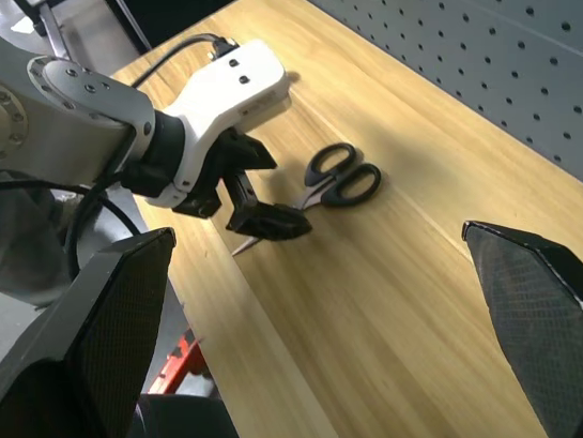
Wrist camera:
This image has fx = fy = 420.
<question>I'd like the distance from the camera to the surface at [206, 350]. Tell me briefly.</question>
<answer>About 31.5 centimeters from the camera.</answer>
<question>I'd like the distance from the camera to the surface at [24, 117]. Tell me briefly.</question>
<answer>About 18.6 centimeters from the camera.</answer>
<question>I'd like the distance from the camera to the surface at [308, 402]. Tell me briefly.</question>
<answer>About 27.8 centimeters from the camera.</answer>
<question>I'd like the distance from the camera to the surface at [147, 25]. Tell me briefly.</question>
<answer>About 76.5 centimeters from the camera.</answer>
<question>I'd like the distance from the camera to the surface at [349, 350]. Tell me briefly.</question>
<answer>About 28.7 centimeters from the camera.</answer>
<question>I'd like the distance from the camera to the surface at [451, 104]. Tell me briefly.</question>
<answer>About 36.8 centimeters from the camera.</answer>
